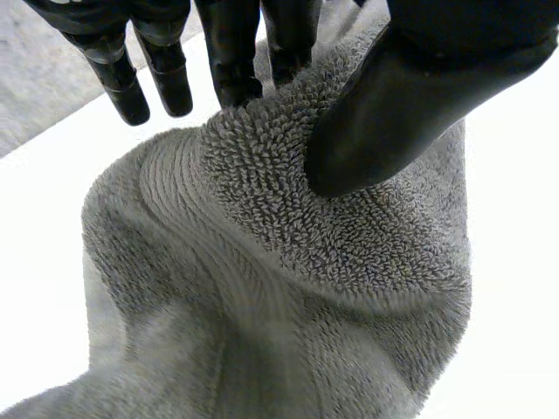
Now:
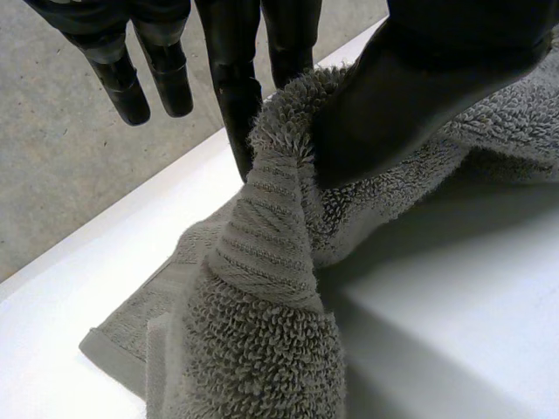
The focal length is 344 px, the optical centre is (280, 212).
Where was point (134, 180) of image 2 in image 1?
out of view
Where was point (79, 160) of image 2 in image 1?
out of view
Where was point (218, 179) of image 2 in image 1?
[0, 217]
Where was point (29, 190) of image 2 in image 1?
out of view
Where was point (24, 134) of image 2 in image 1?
out of view
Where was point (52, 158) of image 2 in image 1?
out of view
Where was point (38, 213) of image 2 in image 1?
out of view
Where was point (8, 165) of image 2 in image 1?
out of view
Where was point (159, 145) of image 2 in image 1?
out of view
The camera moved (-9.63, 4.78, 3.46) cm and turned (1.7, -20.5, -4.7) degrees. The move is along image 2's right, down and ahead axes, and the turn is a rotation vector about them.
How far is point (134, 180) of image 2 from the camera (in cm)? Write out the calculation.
Match in image 1: out of view, so can't triangulate
Depth ≈ 67.8 cm
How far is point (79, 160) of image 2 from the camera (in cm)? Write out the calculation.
Match in image 1: out of view, so can't triangulate
Depth ≈ 62.4 cm
